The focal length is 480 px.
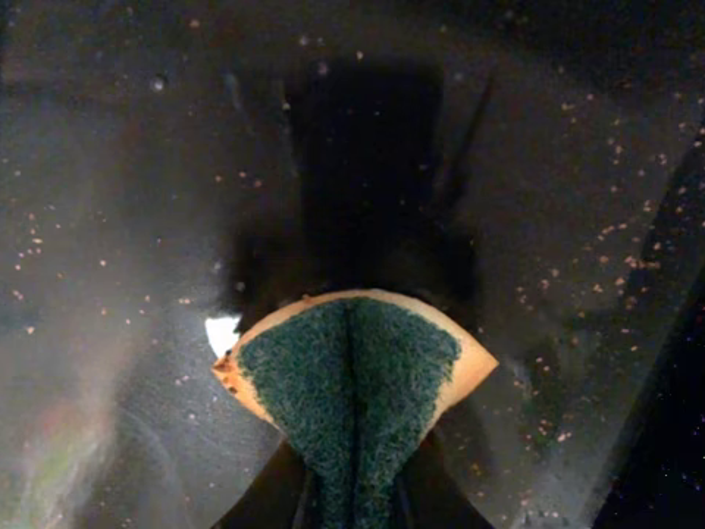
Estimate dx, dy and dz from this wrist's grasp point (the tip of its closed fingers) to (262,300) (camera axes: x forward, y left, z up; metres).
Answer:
(0.009, 0.019, 0.026)

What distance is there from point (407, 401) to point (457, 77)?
61 millimetres

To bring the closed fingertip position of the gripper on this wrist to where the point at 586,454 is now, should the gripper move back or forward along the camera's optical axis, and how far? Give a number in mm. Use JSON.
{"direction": "forward", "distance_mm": 20}

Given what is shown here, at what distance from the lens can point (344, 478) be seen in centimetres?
7.1

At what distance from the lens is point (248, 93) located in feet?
0.30

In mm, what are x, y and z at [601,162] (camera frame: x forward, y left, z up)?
(96, -50, 21)

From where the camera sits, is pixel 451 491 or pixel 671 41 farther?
pixel 671 41

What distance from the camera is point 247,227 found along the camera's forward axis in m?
0.10

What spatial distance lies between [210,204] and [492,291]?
0.06 m

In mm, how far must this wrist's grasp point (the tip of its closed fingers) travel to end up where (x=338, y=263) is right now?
35

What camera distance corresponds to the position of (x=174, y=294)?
0.341 feet

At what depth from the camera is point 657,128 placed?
0.310ft

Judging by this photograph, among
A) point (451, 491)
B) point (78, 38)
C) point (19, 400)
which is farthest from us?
point (19, 400)

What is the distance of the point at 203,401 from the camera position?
111mm

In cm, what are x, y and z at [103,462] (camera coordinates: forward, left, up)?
(11.6, 6.1, -4.8)

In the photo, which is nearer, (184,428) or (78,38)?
(78,38)

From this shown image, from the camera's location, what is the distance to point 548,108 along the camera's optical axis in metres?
0.09

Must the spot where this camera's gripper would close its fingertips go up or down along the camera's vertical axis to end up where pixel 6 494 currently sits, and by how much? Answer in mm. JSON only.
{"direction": "down", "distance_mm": 24}

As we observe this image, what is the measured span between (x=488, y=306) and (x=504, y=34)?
55 millimetres

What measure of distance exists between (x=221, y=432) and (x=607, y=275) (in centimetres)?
9.5

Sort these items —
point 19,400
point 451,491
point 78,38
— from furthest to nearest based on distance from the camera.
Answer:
point 19,400
point 78,38
point 451,491

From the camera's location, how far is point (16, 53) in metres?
0.09

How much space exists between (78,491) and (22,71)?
9.8 centimetres

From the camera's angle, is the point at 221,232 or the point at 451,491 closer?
the point at 451,491

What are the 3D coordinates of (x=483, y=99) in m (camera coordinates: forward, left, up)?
(0.093, -0.026, 0.032)

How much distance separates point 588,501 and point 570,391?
0.105 ft

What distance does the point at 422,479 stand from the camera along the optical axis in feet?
0.21
